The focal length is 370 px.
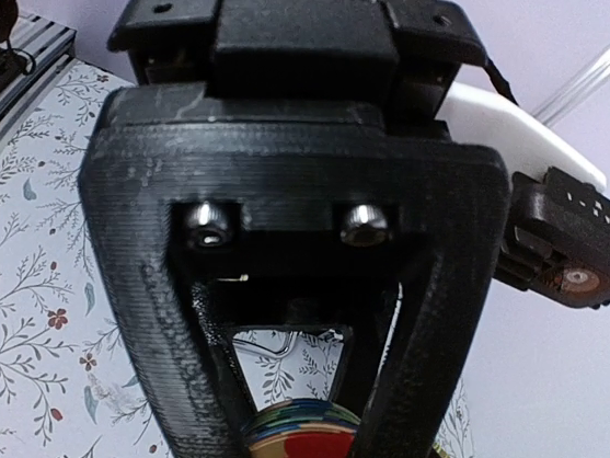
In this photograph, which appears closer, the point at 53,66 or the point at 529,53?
the point at 53,66

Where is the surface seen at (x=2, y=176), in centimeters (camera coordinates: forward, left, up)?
(28.8, 30.4, 5.5)

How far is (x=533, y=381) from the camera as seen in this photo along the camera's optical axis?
0.43 m

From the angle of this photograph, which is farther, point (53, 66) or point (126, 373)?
point (53, 66)

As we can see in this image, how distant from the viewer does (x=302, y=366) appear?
1.271 ft

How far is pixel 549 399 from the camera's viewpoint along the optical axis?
40.3 centimetres

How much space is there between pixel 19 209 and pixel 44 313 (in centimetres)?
10.9

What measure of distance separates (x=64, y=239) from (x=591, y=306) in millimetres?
385

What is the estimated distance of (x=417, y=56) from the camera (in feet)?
0.18

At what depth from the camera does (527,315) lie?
1.604ft

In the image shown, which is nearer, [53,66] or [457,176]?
[457,176]

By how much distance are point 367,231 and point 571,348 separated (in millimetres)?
533

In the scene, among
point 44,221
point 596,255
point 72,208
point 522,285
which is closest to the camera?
point 596,255

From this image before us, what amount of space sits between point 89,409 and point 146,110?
0.29 m

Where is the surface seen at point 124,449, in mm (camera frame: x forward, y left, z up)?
(239, 145, -176)

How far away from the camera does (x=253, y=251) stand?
0.176 feet

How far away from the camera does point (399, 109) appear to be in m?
0.07

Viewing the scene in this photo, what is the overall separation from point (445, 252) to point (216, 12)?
49 mm

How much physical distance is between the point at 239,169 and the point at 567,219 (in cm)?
8.2

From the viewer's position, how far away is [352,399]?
0.08 metres

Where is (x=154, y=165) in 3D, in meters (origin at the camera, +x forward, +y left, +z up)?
(0.046, 0.020, 0.008)

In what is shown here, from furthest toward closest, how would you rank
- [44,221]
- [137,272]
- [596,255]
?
[44,221] → [596,255] → [137,272]

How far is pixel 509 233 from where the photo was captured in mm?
88
